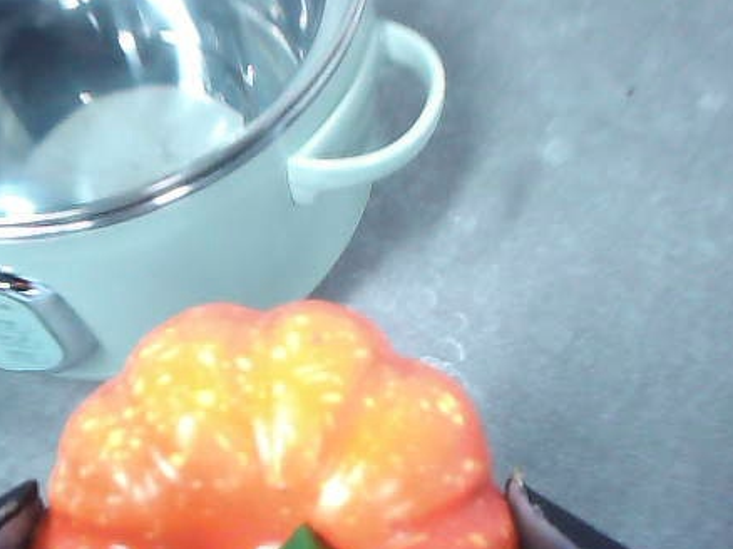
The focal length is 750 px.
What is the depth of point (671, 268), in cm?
36.6
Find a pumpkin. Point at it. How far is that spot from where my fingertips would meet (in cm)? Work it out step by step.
Where the fingertips would meet: at (272, 501), depth ≈ 13.4 cm
Pumpkin: at (266, 509), depth ≈ 10.5 cm
Forward = object depth − fingertip depth = 10.5 − 13.4 = -2.9 cm
Right of the fingertips ≈ -0.1 cm
Down from the fingertips ≈ -0.4 cm
Total distance = √(forward² + right² + down²) = √((-2.9)² + (-0.1)² + (-0.4)²) = 2.9 cm
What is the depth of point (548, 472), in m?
0.33
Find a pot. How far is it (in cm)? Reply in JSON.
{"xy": [111, 208], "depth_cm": 24.1}
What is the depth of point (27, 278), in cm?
26.1
